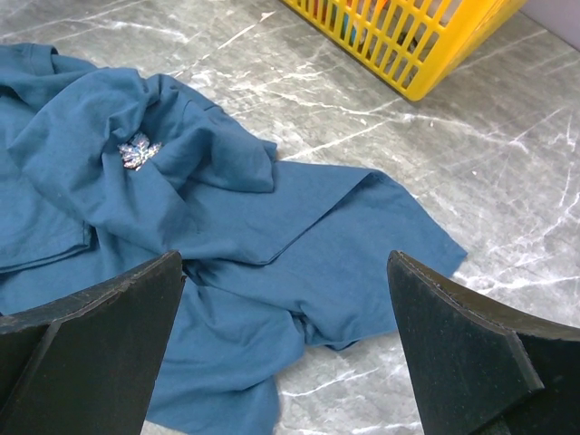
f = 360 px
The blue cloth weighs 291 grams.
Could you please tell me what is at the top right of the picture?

A yellow plastic basket

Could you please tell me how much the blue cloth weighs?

291 grams

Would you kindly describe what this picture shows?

A crumpled blue cloth with a small silvery object on it lies on a grey marbled surface, with a yellow plastic basket behind it and two dark gripper fingers in front.

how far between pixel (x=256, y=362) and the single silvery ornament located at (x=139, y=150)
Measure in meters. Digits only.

0.231

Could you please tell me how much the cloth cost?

I can't tell from the photo.

